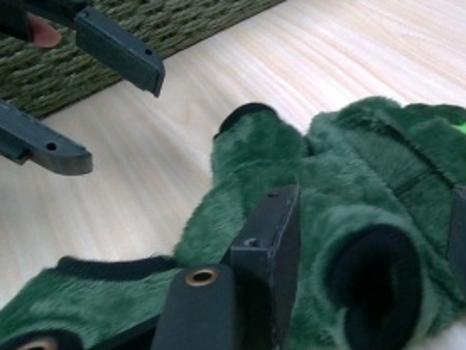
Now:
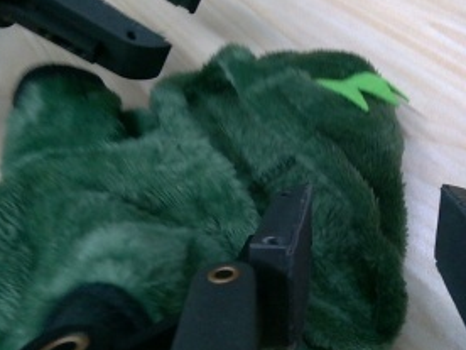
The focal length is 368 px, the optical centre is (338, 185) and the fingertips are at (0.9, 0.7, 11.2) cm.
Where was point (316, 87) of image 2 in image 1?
[453, 129]
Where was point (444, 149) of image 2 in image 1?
out of view
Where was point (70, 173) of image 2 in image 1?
[271, 177]
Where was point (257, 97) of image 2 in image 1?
[420, 133]
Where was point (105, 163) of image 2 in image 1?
[302, 170]
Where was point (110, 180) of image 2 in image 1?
[307, 182]
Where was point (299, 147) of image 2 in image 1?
[448, 166]
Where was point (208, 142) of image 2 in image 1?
[368, 161]
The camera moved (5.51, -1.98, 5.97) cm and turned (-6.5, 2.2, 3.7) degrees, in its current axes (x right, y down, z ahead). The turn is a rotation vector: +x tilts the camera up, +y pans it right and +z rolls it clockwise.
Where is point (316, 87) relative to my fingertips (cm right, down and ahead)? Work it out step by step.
In image 1: (453, 129)
Lens distortion: small
Without the rotation = (453, 129) rotated by (6.5, -2.2, -3.7) degrees = (435, 79)
Parallax in x = 435 − 316 = 119 px
Pixels from centre = 435 − 338 = 97 px
Depth = (focal length × move right − pixels from centre × move ahead) ÷ parallax = (368 × 5.51 − 97 × 5.97) ÷ 119 = (2027.68 − 579.09) ÷ 119 = 1448.59 ÷ 119 = 12.2 cm
Right of the camera = (x − centre x) × depth ÷ focal length = (316 − 338) × 12.2 ÷ 368 = -0.7 cm
Down from the camera = (y − centre y) × depth ÷ focal length = (87 − 185) × 12.2 ÷ 368 = -3.2 cm
From the fingertips = (right, down, depth) − fingertips = (-0.7, -3.2, 12.2) − (0.9, 0.7, 11.2) = (-1.6, -3.9, 1.0) cm
Between the fingers? no
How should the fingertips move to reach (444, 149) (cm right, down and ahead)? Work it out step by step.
In image 1: out of view, so can't triangulate
Depth by eye ≈ 16.0 cm
Right of the camera = (x − centre x) × depth ÷ focal length = (444 − 338) × 16.0 ÷ 368 = 4.6 cm
Down from the camera = (y − centre y) × depth ÷ focal length = (149 − 185) × 16.0 ÷ 368 = -1.6 cm
From the fingertips = (right, down, depth) − fingertips = (4.6, -1.6, 16.0) − (0.9, 0.7, 11.2) = (3.7, -2.3, 4.8) cm
Between the fingers? no
